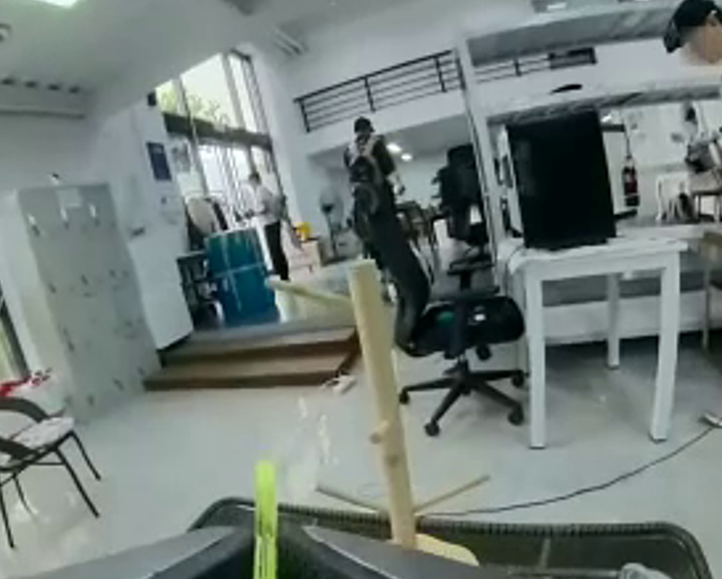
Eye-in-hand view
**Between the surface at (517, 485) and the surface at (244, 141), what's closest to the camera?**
the surface at (517, 485)

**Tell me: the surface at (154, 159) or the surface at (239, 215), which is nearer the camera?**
the surface at (154, 159)

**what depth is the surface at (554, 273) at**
4.5 ft

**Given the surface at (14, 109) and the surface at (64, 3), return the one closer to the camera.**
the surface at (64, 3)

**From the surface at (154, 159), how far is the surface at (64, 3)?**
8.9 ft

